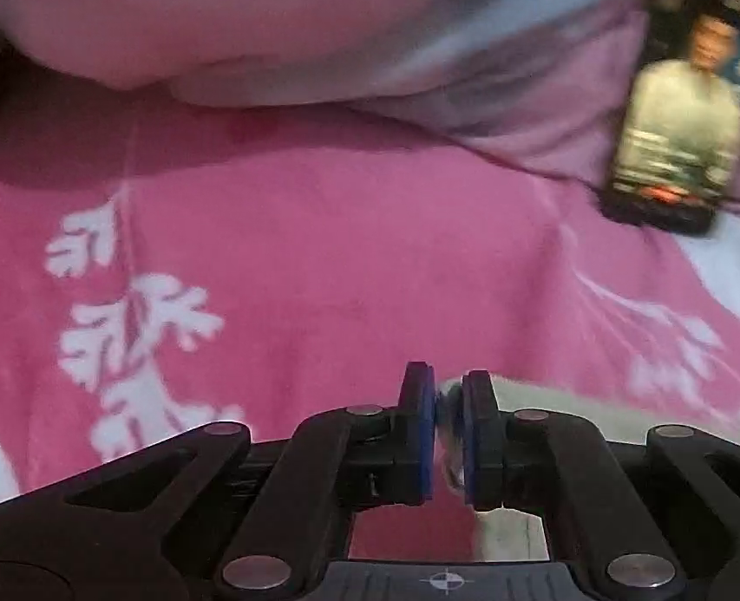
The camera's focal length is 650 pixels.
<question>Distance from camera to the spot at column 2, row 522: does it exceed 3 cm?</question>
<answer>yes</answer>
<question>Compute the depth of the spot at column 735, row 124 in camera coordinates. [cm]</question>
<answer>approx. 28.8 cm</answer>
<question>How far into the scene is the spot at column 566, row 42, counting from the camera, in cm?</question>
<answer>approx. 26.3 cm</answer>
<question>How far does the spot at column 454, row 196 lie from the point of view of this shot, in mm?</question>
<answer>approx. 311 mm</answer>
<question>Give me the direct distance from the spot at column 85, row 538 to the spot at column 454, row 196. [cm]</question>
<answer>approx. 26.5 cm</answer>
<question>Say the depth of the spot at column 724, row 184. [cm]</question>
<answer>approx. 30.1 cm</answer>
